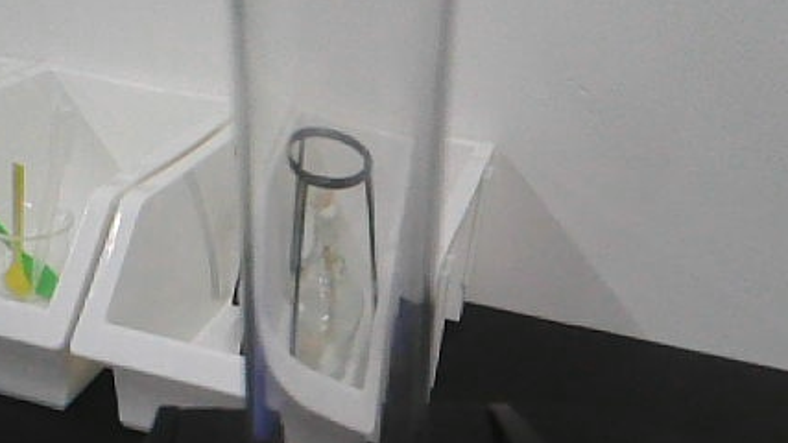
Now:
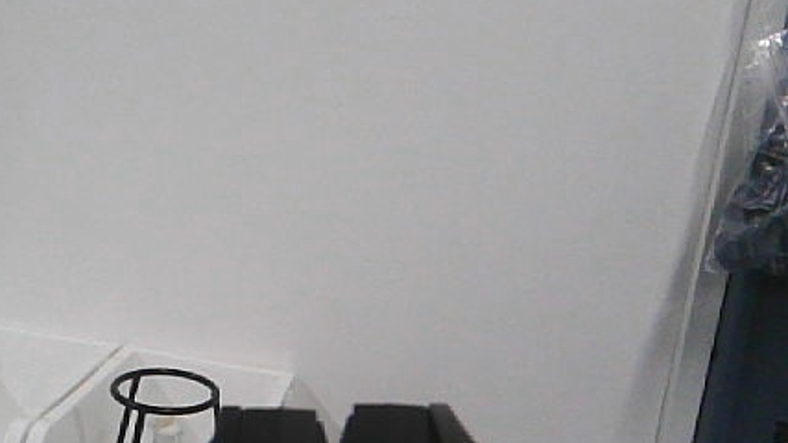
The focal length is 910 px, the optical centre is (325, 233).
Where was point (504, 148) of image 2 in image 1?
out of view
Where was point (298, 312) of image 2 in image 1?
[503, 54]
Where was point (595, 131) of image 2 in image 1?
out of view
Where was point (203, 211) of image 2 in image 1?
out of view
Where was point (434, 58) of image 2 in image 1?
out of view
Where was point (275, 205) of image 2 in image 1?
out of view
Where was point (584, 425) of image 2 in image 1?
out of view
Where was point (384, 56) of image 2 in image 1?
out of view
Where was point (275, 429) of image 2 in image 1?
on the gripper
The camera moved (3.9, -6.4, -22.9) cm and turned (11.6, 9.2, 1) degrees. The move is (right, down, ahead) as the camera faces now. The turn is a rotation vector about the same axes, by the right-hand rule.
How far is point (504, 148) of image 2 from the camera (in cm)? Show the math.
Match in image 1: out of view, so can't triangulate
Estimated depth ≈ 74.3 cm
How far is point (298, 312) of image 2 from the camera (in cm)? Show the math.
Match in image 1: (503, 54)
Lens distortion: small
Corrected for the turn = (503, 54) rotated by (-11.6, -9.2, -1) degrees = (351, 241)
Disparity in y = 241 - 312 = -71 px
Pixels from centre = 241 - 233 = 8 px
Depth = (focal length * move down - pixels from centre * move ahead) / disparity = (910 * (-6.4) - 8 * (-22.9)) / (-71) = (-5824 - (-183.2)) / (-71) = -5640.8 / (-71) = 79.4 cm
